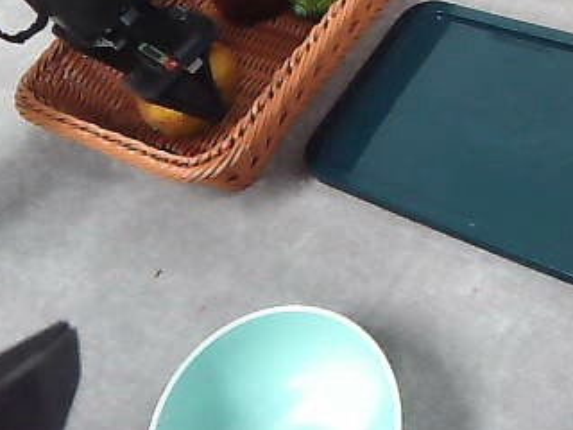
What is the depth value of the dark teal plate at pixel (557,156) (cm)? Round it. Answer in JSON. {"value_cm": 46}
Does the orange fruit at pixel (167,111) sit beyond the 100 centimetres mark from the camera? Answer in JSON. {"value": false}
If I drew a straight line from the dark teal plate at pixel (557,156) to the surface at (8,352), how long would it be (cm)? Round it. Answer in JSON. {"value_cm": 39}
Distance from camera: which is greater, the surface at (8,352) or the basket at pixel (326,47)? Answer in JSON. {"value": "basket at pixel (326,47)"}
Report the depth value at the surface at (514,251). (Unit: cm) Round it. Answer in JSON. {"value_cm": 43}
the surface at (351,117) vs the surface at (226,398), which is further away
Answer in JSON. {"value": "surface at (351,117)"}
